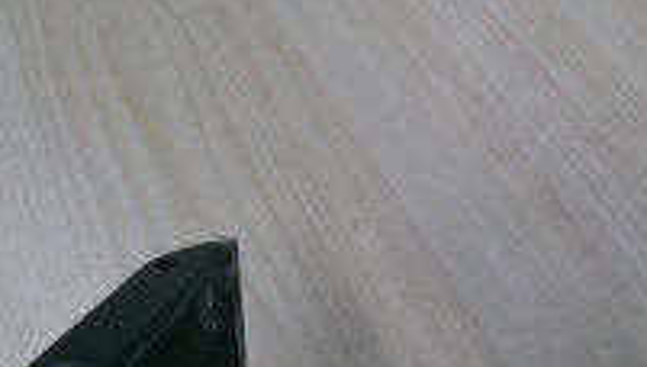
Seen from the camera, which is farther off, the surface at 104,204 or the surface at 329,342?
The surface at 104,204.
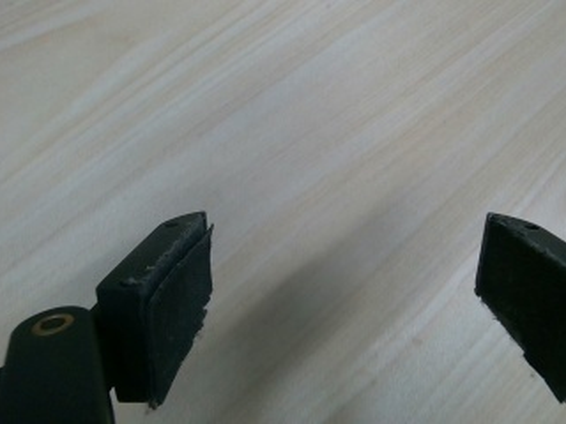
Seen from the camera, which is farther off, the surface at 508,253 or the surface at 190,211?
The surface at 190,211.
